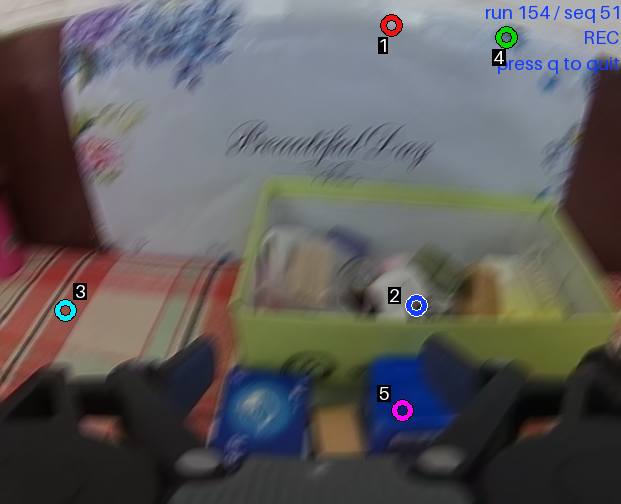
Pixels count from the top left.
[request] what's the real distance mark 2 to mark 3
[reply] The distance separating mark 2 and mark 3 is roughly 32.4 cm.
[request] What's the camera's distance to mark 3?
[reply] The range from the camera to mark 3 is 34.6 cm.
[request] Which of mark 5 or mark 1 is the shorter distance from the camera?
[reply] Between mark 5 and mark 1, the one closer to the camera is mark 5.
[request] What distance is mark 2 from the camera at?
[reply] The z-distance from the camera to mark 2 is 30.8 cm.
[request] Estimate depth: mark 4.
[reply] Mark 4 is at a depth of 27.7 cm.
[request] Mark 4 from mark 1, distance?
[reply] Between mark 4 and mark 1, the distance is 10.0 cm.
